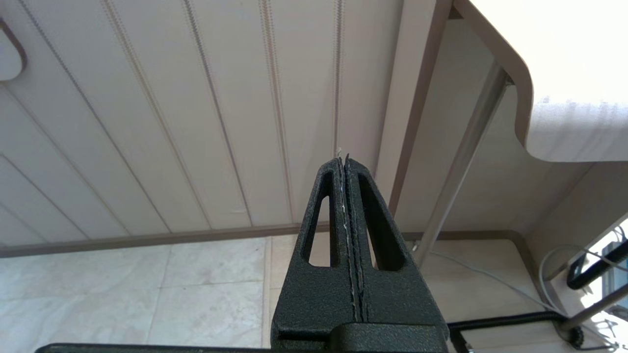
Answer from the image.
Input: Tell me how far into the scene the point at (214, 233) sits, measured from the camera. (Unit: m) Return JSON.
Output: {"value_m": 1.049}
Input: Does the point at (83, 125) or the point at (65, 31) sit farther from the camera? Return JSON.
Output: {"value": "point at (83, 125)"}
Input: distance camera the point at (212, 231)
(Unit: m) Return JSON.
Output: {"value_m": 1.058}
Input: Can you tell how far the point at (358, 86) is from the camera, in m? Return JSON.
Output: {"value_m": 0.650}
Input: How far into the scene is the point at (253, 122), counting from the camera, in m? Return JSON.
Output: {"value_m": 0.719}
